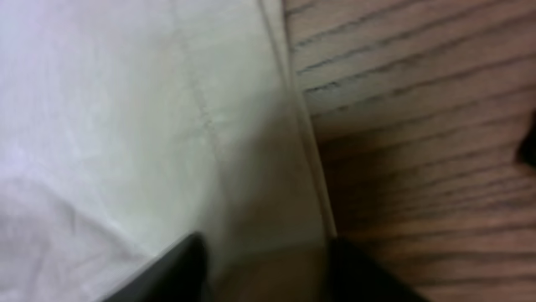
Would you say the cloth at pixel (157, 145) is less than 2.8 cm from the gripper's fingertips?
No
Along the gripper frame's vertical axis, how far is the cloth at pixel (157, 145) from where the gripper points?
Up 2.8 cm
